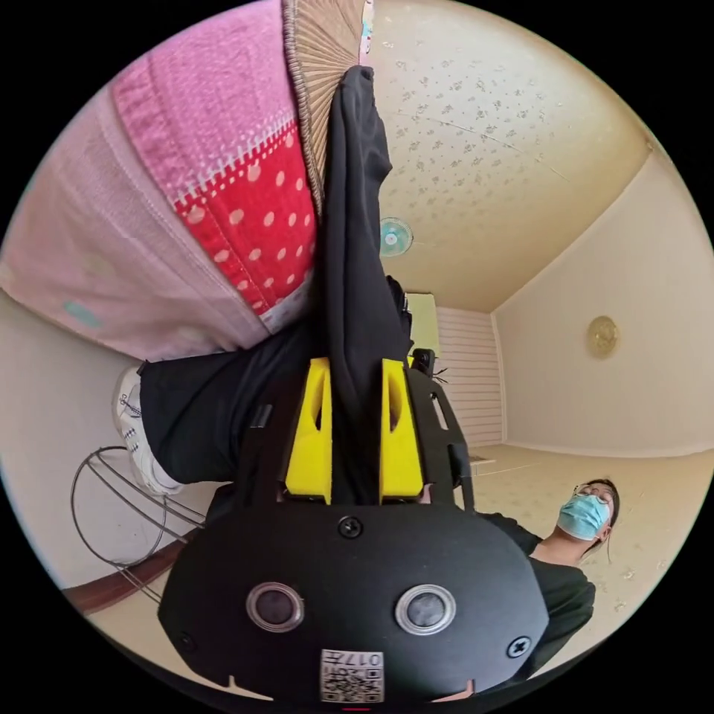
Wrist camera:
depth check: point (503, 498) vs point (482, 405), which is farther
point (482, 405)
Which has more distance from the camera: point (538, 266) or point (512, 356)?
point (512, 356)
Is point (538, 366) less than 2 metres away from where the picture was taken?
no
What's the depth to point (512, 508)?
1.04 metres
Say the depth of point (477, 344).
3.62 metres
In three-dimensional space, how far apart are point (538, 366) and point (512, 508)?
2.66 metres
